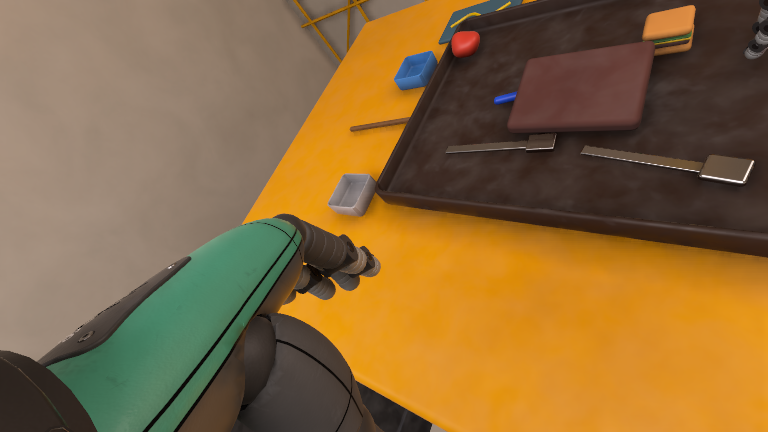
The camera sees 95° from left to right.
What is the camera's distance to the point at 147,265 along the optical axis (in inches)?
68.42

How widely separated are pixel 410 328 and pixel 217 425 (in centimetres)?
38.5

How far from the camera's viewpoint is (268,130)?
215.9 centimetres

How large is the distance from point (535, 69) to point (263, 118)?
6.310 feet

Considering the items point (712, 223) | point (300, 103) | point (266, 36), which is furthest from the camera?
point (300, 103)

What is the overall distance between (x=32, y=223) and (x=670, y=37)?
2.031 metres

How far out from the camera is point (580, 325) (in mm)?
343

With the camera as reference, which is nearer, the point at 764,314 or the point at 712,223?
the point at 764,314

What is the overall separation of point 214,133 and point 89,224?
0.714m

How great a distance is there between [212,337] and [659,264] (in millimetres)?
393

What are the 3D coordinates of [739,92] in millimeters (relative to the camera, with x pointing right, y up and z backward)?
(369, 128, -367)

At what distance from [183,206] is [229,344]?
6.642 ft

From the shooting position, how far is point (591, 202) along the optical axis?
38.9cm

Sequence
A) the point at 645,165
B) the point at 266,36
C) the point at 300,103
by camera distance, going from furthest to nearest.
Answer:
the point at 300,103 > the point at 266,36 > the point at 645,165

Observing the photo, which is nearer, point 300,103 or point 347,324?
point 347,324

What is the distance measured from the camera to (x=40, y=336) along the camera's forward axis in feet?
4.818

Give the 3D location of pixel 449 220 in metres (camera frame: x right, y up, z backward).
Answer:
(0.092, -0.006, -0.494)

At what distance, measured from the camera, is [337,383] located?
99 mm

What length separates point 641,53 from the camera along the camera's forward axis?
0.416m

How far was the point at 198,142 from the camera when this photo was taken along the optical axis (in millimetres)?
1863

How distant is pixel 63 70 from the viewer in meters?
1.446

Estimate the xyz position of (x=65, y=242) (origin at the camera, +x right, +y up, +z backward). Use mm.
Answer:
(-1352, -112, -1500)

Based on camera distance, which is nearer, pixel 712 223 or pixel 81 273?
pixel 712 223
